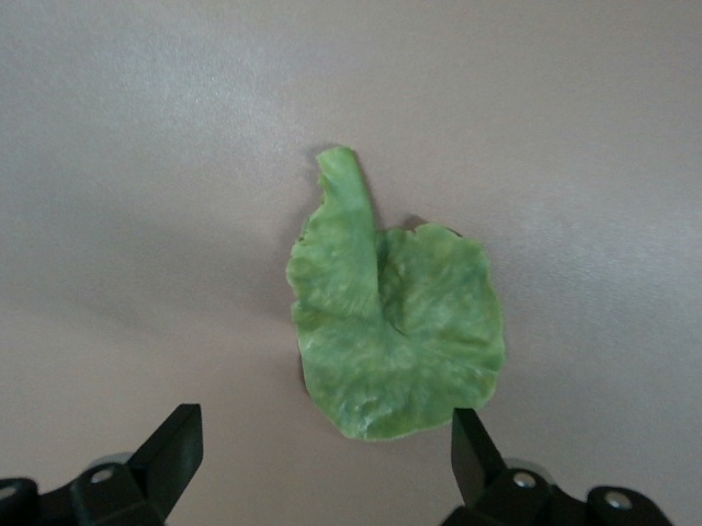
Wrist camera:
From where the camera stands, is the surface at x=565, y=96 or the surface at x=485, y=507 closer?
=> The surface at x=485, y=507.
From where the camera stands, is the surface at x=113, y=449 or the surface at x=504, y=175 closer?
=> The surface at x=504, y=175.
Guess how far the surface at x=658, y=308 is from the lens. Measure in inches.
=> Around 8.3 in.
